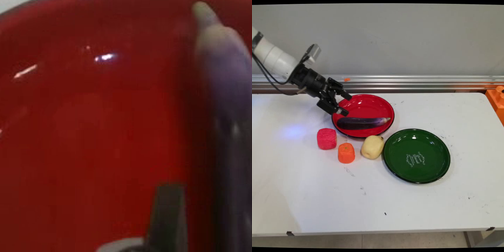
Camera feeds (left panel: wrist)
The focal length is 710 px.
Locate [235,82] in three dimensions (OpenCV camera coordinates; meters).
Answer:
(0.048, -0.019, 0.308)

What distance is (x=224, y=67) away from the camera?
0.313 meters

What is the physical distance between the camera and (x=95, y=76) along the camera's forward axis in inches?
13.80

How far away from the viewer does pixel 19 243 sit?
31.1 cm

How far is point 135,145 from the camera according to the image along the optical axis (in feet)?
1.093

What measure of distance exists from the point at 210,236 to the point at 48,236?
2.70 inches

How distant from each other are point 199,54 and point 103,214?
0.275 feet

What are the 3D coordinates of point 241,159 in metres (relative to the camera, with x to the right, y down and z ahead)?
(0.048, 0.014, 0.290)

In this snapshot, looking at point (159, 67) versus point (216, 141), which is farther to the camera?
point (159, 67)

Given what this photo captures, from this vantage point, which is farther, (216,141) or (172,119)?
(172,119)

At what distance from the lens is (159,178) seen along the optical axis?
32.4cm

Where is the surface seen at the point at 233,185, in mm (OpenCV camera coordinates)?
(43, 24, 285)

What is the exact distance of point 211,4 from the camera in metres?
0.341

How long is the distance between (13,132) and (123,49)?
67 millimetres

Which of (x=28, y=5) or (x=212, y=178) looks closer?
(x=212, y=178)

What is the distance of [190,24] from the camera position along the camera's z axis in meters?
0.347

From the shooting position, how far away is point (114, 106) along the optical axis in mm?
345

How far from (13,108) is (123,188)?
0.215ft

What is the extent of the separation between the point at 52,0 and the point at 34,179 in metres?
0.085

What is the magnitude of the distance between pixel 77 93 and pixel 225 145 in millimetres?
85

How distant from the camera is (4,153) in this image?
0.333m

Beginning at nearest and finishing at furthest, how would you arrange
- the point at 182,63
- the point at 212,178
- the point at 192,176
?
the point at 212,178
the point at 192,176
the point at 182,63

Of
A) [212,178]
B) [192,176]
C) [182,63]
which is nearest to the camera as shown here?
[212,178]
